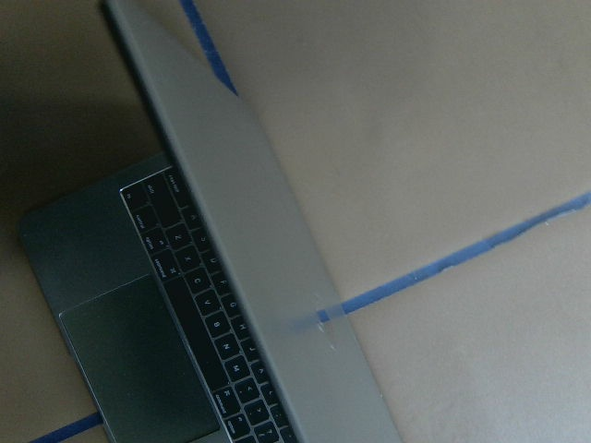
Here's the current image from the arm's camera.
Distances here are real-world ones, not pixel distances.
I'd like to know the distance between point (317, 103) and point (126, 294).

around 21.5 centimeters

What's the spatial distance between point (552, 74) and point (39, 27)?

around 40.9 centimeters

Say which is more distant from the camera: point (177, 117) or point (552, 74).

point (552, 74)

Depth reading at point (39, 27)?

around 34.8 centimeters

